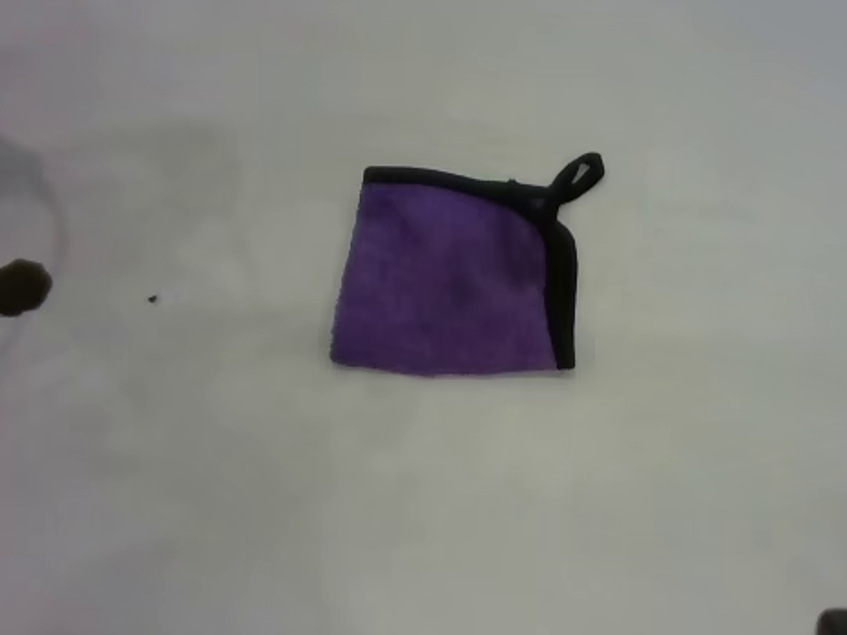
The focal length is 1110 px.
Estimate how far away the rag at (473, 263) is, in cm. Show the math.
Real span ≈ 11.7 cm
Endpoints: (345, 263), (577, 263)
Apparent span = 577 − 345 = 232 px
Depth = focal length × real span / apparent span = 1110 × 11.7 / 232 = 56.0 cm
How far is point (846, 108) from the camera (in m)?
0.636
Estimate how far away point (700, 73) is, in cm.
64.9
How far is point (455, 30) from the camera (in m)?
0.664
